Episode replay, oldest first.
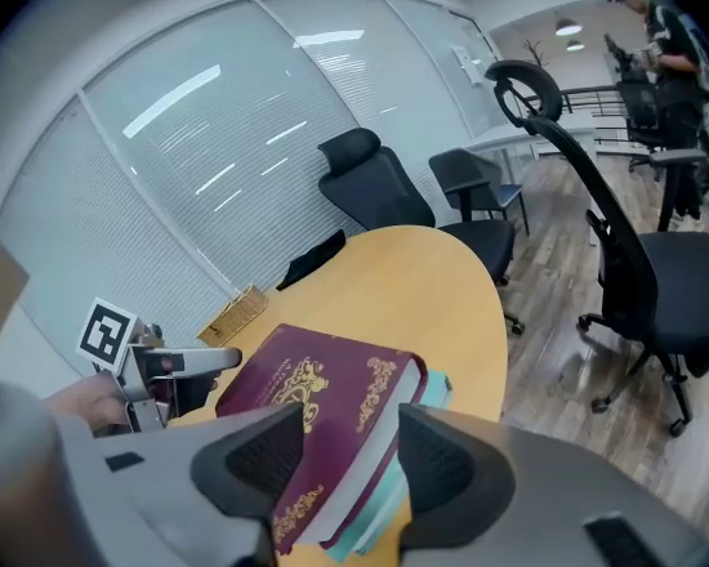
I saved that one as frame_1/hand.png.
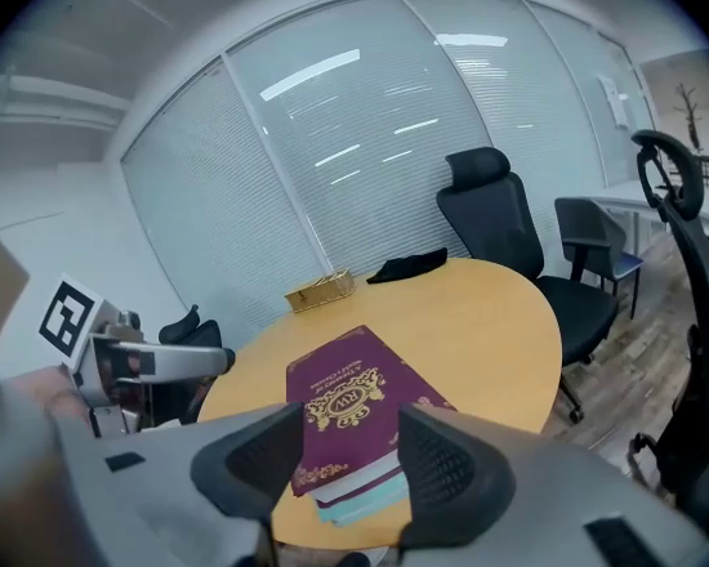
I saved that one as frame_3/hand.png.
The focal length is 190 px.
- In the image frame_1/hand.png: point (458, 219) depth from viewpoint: 139.9 centimetres
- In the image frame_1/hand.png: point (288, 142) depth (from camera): 82.0 centimetres
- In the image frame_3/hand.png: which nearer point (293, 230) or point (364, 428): point (364, 428)
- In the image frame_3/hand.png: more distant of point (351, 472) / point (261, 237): point (261, 237)
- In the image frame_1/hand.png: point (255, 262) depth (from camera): 87.1 centimetres
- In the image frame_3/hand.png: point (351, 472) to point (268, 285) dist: 108.3 centimetres
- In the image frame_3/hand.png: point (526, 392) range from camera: 16.9 centimetres
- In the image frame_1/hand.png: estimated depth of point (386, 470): 10.0 centimetres
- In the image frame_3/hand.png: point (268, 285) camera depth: 106.6 centimetres
